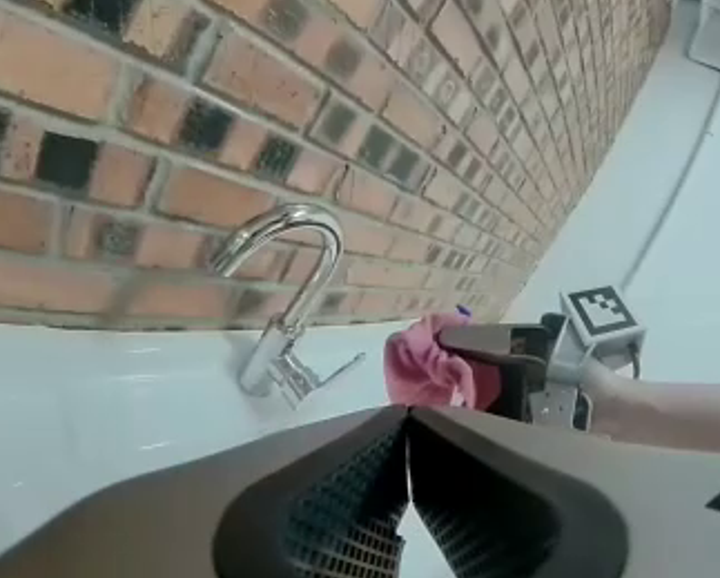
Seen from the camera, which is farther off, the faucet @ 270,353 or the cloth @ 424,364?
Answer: faucet
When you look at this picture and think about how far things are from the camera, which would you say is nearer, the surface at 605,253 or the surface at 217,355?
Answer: surface at 217,355
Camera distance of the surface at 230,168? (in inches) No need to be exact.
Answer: 12
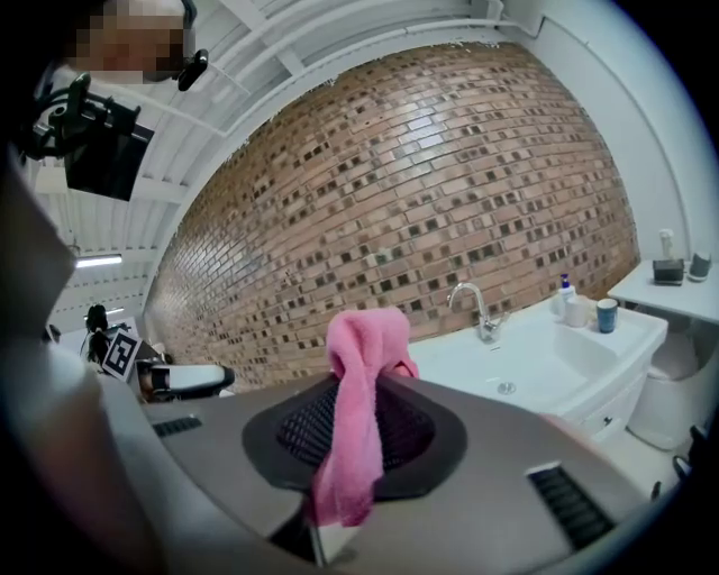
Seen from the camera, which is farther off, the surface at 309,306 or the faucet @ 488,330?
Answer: surface at 309,306
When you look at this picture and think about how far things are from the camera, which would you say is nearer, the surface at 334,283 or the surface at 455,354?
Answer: surface at 455,354
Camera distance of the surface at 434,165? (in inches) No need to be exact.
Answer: 24
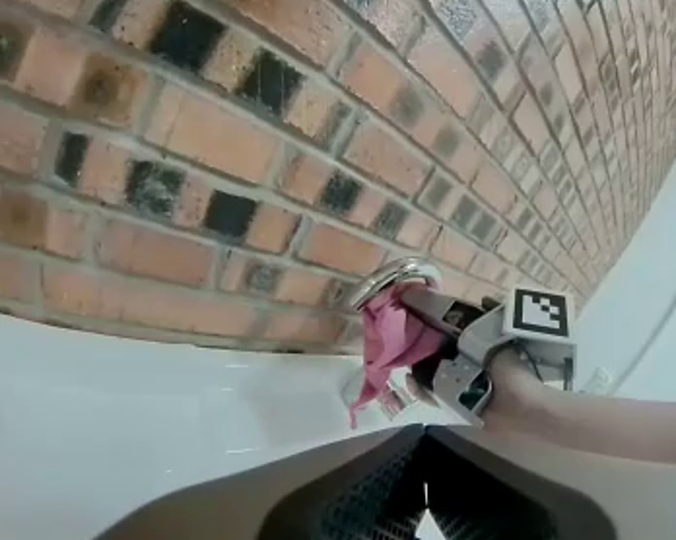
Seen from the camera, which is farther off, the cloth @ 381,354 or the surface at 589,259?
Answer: surface at 589,259
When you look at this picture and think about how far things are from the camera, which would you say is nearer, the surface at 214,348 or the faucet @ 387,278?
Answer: faucet @ 387,278
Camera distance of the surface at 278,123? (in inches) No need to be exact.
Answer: 10
